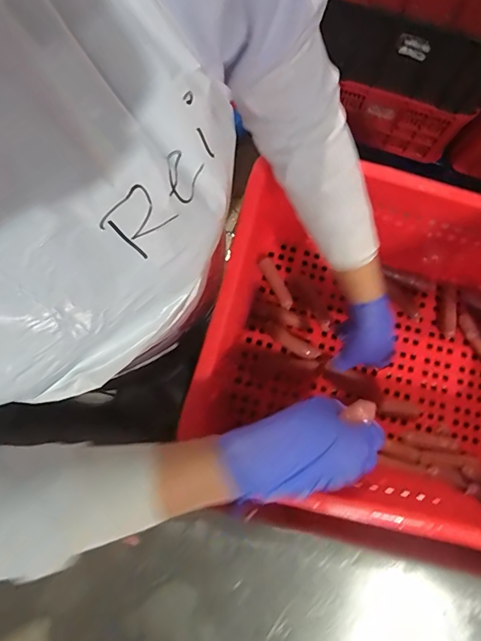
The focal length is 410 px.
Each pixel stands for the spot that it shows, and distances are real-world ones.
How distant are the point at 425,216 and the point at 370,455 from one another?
0.946ft

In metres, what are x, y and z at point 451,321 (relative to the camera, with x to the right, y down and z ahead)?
(0.348, 0.000, 0.655)

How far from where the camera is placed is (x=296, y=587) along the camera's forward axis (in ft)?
1.345

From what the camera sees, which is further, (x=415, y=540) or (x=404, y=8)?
(x=404, y=8)

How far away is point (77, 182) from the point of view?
16.6cm

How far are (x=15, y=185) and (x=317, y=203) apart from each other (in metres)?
0.294

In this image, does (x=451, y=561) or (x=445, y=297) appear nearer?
(x=451, y=561)

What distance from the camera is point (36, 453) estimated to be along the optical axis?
324 millimetres

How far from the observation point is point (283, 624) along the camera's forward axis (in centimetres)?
40.1

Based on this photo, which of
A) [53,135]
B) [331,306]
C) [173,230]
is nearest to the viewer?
[53,135]

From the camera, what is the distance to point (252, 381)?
0.655 metres

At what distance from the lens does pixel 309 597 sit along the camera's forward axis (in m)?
0.410

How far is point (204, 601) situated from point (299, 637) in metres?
0.092

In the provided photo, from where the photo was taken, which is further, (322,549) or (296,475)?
(322,549)

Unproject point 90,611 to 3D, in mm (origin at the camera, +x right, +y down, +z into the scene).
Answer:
(-130, 254, 406)

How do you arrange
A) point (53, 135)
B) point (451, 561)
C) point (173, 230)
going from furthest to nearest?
point (451, 561), point (173, 230), point (53, 135)

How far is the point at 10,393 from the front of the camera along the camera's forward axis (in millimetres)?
236

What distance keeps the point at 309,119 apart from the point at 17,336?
0.274 meters

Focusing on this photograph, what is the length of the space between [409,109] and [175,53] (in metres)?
1.239

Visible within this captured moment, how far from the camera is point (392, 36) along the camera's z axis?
3.146ft

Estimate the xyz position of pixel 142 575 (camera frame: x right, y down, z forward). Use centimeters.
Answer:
(-8.8, 23.1, 41.4)

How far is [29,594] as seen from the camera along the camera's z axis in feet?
1.352

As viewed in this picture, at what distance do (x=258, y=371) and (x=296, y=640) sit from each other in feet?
1.088
